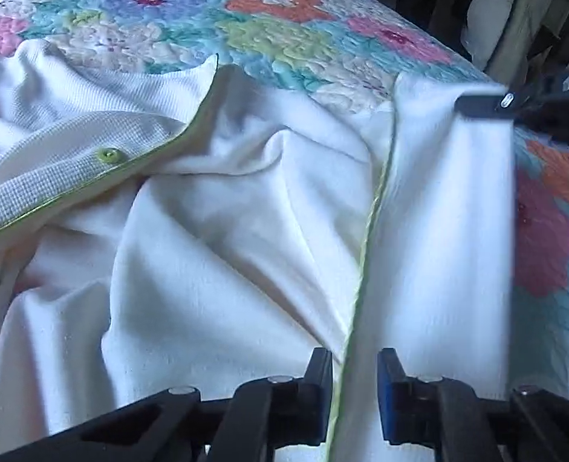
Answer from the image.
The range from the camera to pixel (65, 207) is 9.2 in.
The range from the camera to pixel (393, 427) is 3.8 in.
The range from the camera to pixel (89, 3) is 20.4 in.
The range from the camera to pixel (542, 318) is 10.9 in.
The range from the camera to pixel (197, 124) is 12.4 in.
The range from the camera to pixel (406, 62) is 21.3 in.
